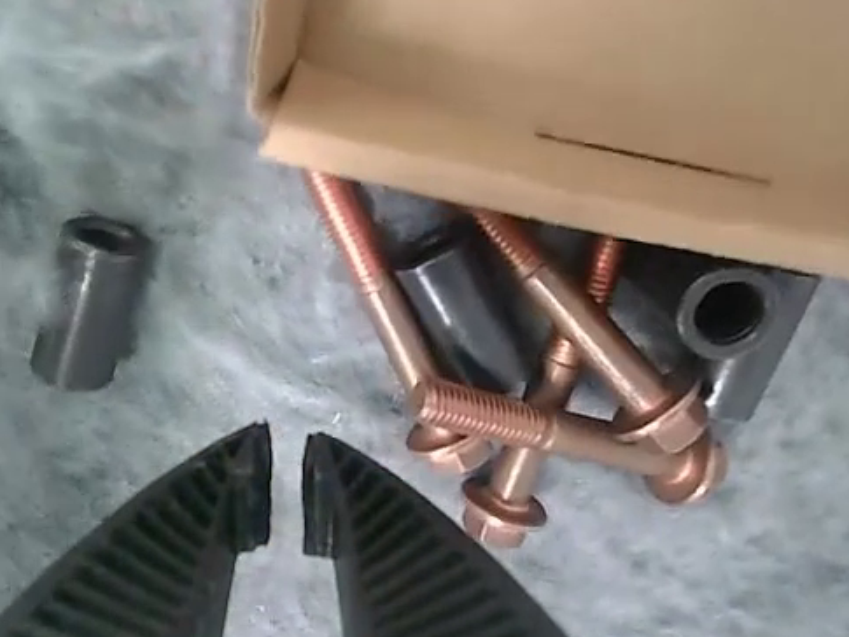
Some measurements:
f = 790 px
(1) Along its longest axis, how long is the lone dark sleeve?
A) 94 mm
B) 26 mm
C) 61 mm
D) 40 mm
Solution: D
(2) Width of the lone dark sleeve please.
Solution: 18 mm
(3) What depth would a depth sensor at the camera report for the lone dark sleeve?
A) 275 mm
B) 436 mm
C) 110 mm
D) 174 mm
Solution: D
